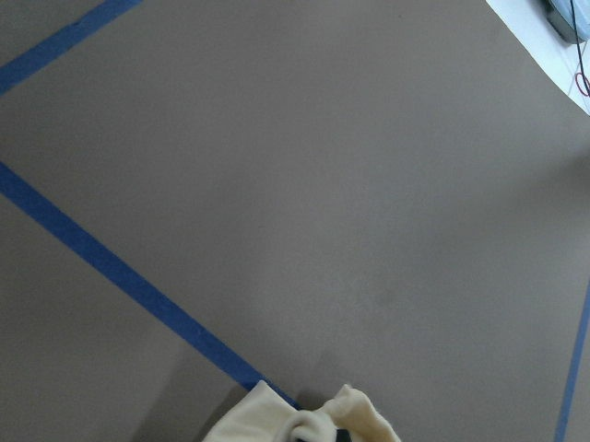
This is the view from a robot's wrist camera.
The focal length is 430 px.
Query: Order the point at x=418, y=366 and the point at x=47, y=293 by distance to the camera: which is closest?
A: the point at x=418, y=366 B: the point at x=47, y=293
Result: B
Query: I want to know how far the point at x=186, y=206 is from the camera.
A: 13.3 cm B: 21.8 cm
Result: B
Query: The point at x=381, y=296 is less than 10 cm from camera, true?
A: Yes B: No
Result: B
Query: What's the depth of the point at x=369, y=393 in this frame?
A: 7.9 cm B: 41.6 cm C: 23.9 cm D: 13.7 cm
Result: C
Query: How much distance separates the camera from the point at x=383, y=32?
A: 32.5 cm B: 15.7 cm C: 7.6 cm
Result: A
